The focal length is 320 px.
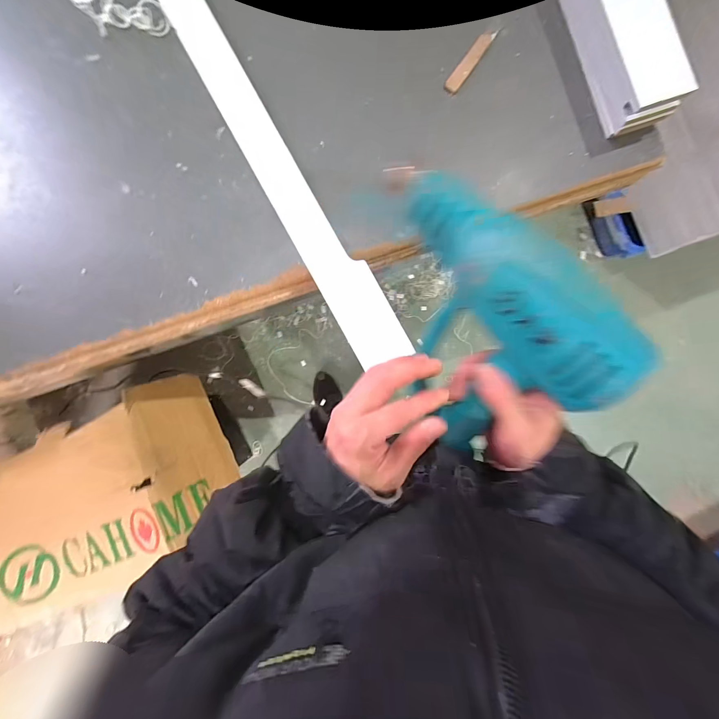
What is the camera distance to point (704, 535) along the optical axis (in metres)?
1.308

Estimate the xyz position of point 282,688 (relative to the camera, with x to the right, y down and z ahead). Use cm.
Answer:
(-3.5, 15.0, 14.7)

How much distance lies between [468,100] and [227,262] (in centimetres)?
44.9

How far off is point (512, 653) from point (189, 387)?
81.4 centimetres

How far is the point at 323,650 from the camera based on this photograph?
158 millimetres

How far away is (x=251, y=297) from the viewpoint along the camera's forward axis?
1.665 feet

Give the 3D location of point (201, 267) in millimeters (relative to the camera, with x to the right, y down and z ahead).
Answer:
(-248, -144, 507)

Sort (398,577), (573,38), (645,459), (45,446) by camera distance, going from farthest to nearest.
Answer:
(645,459) > (45,446) > (573,38) > (398,577)

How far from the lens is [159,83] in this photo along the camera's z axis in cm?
51.5

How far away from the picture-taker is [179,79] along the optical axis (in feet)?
1.668

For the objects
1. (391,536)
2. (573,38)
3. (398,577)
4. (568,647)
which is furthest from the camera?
(573,38)

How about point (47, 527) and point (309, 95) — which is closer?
point (309, 95)

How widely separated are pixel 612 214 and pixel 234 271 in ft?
4.201

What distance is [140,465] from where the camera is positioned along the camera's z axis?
27.91 inches

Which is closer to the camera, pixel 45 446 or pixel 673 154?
pixel 45 446

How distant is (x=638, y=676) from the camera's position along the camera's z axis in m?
0.136

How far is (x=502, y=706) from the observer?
0.432 ft

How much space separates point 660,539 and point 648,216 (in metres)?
1.240

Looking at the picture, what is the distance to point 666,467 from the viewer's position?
136.5 cm

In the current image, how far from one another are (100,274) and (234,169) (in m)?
0.267

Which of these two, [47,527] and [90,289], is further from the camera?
[47,527]

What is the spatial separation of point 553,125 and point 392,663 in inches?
25.85

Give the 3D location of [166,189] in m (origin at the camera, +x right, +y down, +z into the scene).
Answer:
(-0.306, -0.269, 0.513)
